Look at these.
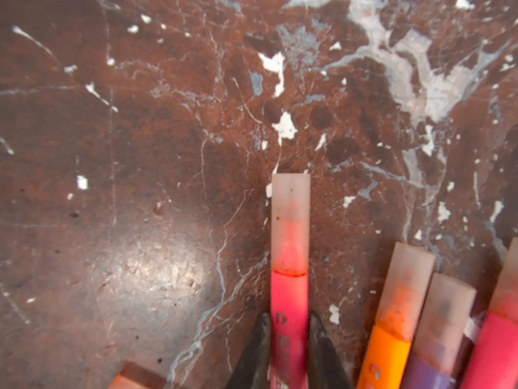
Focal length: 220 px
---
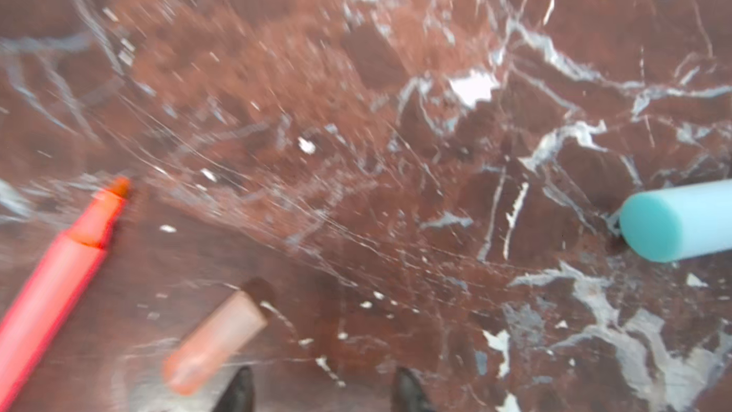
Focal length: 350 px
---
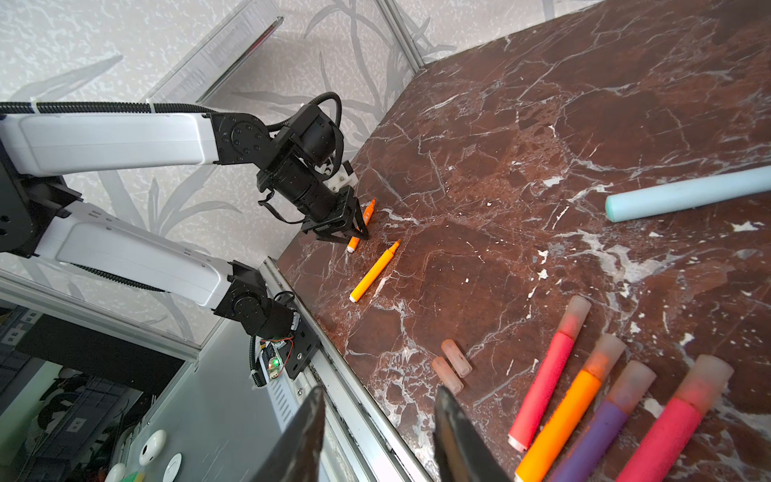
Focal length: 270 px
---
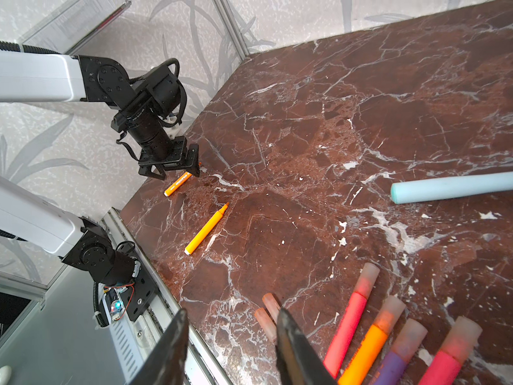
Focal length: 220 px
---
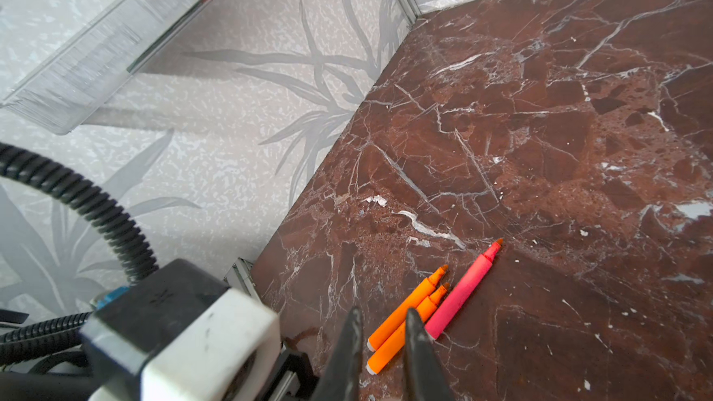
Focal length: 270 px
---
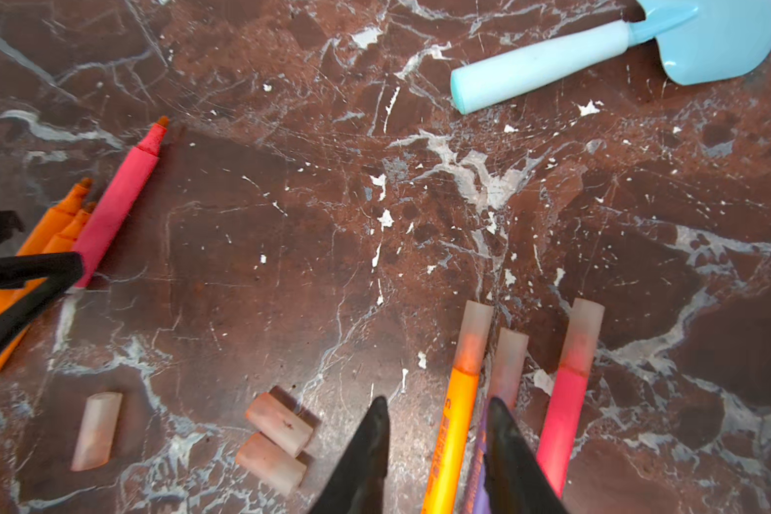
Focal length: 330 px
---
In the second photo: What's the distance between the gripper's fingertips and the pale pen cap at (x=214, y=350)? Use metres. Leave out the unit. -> 0.055
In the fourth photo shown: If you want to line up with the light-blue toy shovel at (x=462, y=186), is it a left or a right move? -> right
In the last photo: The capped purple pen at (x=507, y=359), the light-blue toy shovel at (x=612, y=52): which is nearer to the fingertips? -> capped purple pen
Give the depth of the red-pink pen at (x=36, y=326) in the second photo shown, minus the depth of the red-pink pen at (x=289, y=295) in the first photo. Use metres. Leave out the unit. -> 0.042
